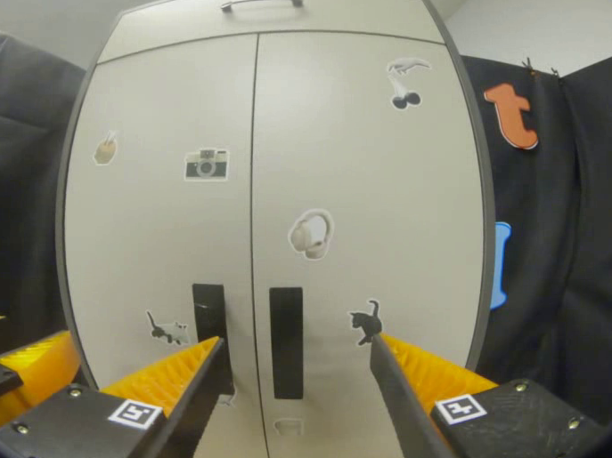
<question>What's the depth to the point at (141, 52)? Reply in plain English.</question>
<answer>It's 27.2 cm away.</answer>
<question>I'd like the distance from the camera to the point at (412, 324). Reply in plain English.</question>
<answer>It's about 25.8 cm away.</answer>
<question>What's the camera's distance to the point at (339, 12)? Reply in plain English.</question>
<answer>Around 27.8 cm.</answer>
<question>how far apart the point at (351, 249) and the point at (412, 324)
Reply in plain English.</question>
<answer>It comes to 10.8 cm.</answer>
<question>Quick sanity check: the point at (351, 249) more than 11 cm out from the camera? Reply YES or NO.</question>
<answer>YES</answer>
<question>Depth estimate for the point at (382, 105), please. Reply in plain English.</question>
<answer>About 26.5 cm from the camera.</answer>
<question>What depth does the camera see the point at (363, 161) at? Reply in plain English.</question>
<answer>That's 26.3 cm.</answer>
<question>What depth would a depth sensor at the camera report for the point at (463, 342)? Reply in plain English.</question>
<answer>About 25.7 cm.</answer>
